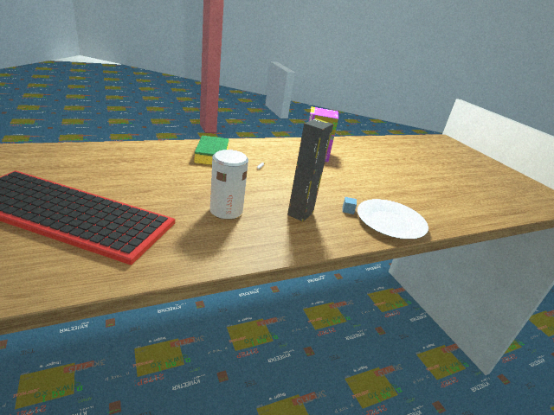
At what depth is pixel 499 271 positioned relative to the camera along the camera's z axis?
49.84 inches

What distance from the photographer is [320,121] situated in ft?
2.222

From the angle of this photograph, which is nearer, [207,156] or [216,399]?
[207,156]

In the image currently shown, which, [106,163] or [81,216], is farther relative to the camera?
[106,163]

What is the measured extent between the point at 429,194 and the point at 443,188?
0.078m

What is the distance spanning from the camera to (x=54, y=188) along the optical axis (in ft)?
2.272

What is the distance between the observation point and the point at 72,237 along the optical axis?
1.919 ft

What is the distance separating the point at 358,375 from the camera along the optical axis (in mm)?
1278

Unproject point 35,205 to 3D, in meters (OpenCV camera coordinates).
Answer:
(-0.424, -0.004, 0.640)

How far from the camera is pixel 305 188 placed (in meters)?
0.707

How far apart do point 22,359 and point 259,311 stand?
2.619ft

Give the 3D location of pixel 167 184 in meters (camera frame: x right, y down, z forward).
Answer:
(-0.238, -0.050, 0.795)

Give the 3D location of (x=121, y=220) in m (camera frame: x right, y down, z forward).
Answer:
(-0.271, 0.022, 0.637)

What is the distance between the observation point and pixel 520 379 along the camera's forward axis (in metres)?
1.358

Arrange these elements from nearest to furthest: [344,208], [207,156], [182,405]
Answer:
[344,208] → [207,156] → [182,405]

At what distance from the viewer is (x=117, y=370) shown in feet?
3.846

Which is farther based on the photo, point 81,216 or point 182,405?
point 182,405

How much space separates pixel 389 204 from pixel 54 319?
26.40 inches

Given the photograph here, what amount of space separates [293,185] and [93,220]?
36.6 cm

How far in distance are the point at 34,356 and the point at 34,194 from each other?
791 mm

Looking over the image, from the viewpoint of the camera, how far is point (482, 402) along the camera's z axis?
1.257m

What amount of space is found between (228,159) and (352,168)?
462 mm

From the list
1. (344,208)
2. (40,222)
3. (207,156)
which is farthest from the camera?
(207,156)
